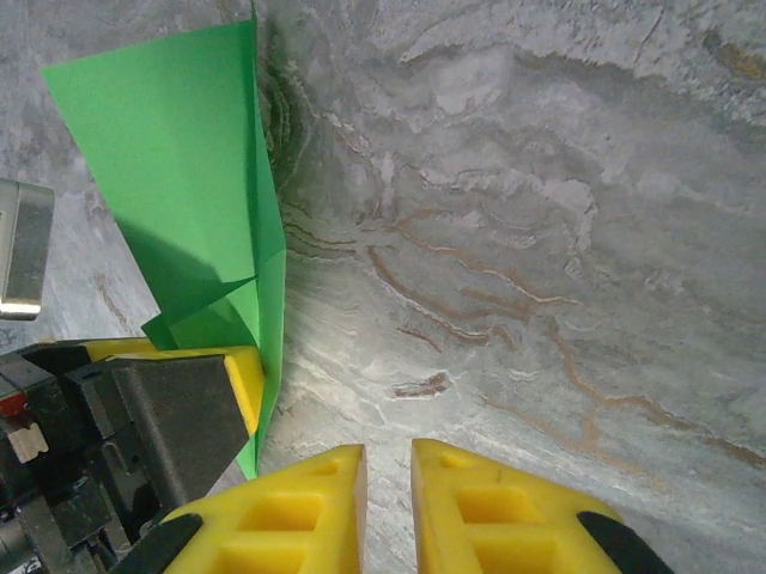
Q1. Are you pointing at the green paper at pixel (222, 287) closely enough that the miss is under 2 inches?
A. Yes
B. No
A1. B

